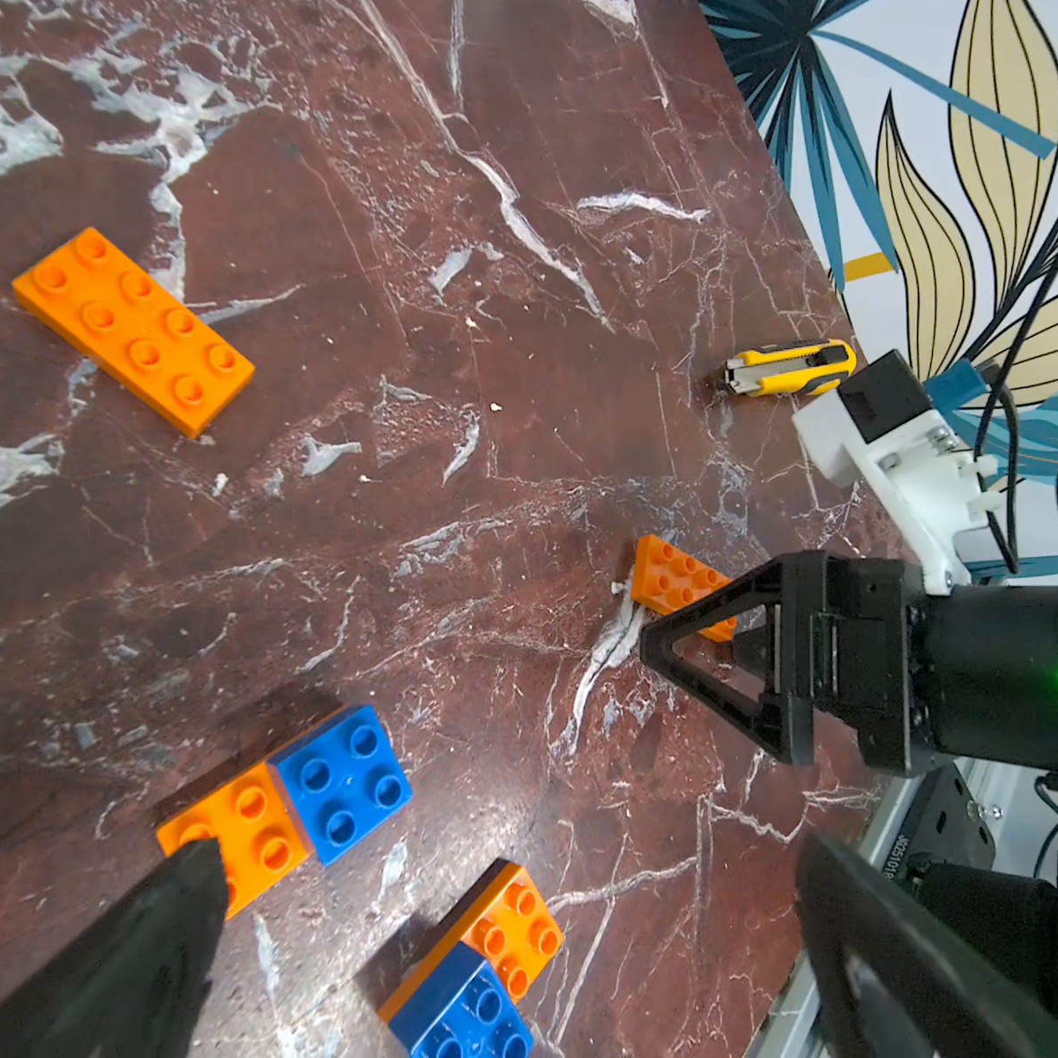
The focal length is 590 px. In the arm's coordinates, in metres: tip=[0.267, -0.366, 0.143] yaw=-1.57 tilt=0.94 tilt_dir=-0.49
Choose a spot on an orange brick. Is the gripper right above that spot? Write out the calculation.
Orange brick: at (90, 292)
Spot straight below the gripper: (325, 807)
Offset right in the picture ≈ -0.086 m
Offset up in the picture ≈ 0.145 m
Picture right, in the arm's axes = (cos(yaw), sin(yaw)) = (cos(-1.57), sin(-1.57)) = (0.001, -1.000)
Picture up, in the arm's axes = (-sin(yaw), cos(yaw)) = (1.000, 0.001)
Move = offset right * picture right + offset up * picture up = -0.086 * (0.001, -1.000) + 0.145 * (1.000, 0.001) = (0.145, 0.086) m
Target = tip + move = (0.267, -0.366) + (0.145, 0.086) = (0.412, -0.280) m
Length of the move = sqrt(0.145^2 + 0.086^2) = 0.169 m
Lined up (within 0.02 m)? 0.169 >= 0.02, so no
